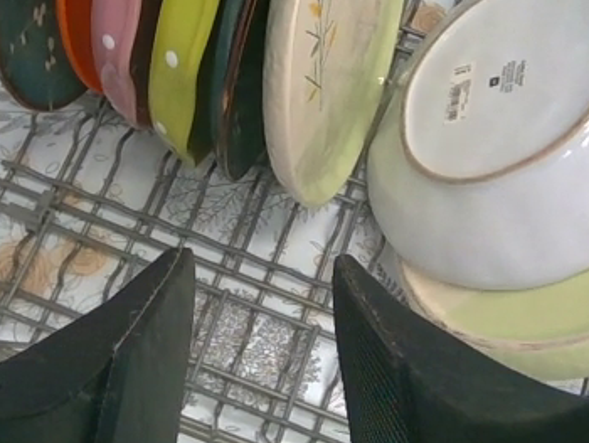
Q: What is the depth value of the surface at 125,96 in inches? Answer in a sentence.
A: Relative to the camera, the surface at 125,96 sits at a depth of 11.9 in.
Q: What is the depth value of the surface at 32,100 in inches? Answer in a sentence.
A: Relative to the camera, the surface at 32,100 sits at a depth of 13.0 in.
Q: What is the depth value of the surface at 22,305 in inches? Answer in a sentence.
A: Relative to the camera, the surface at 22,305 sits at a depth of 15.2 in.
